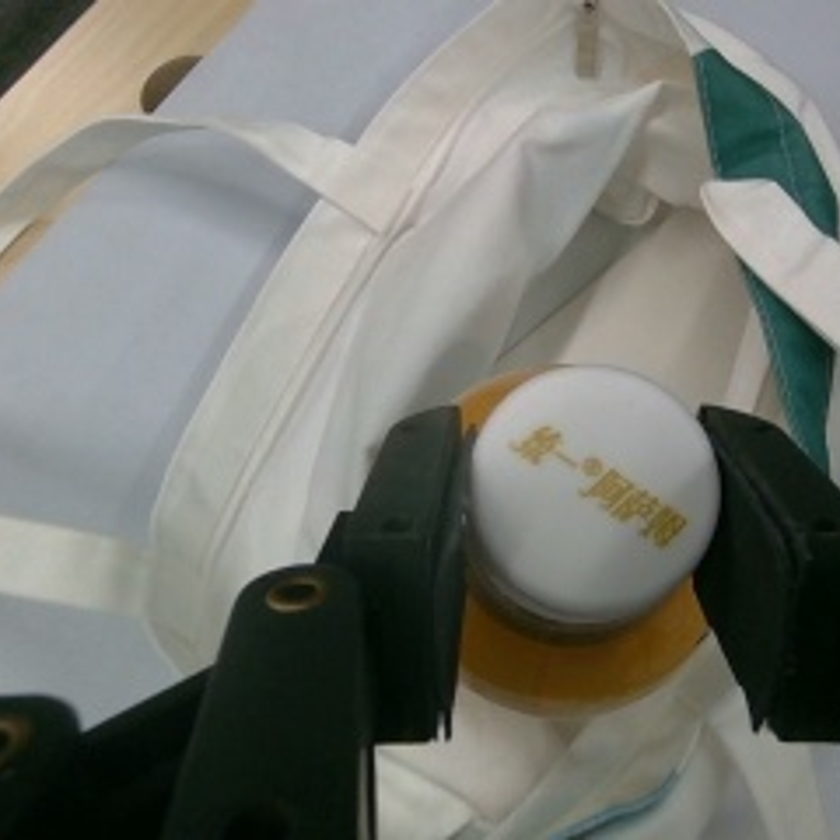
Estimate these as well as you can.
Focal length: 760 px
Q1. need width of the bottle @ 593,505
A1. 0.029 meters or so.

